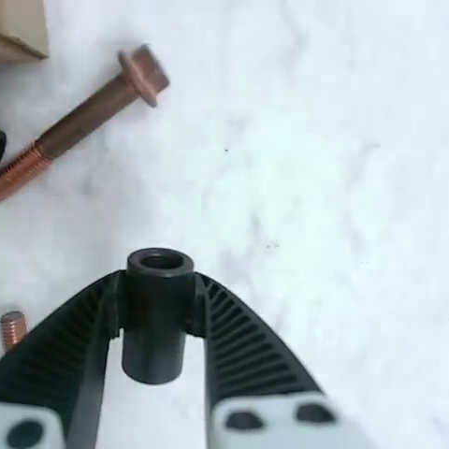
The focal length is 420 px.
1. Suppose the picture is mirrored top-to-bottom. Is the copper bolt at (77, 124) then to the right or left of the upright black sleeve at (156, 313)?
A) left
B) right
A
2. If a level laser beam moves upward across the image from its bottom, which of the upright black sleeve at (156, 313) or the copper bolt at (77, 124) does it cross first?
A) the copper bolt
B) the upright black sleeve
B
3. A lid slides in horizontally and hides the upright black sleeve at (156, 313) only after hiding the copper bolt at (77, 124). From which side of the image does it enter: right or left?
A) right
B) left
B
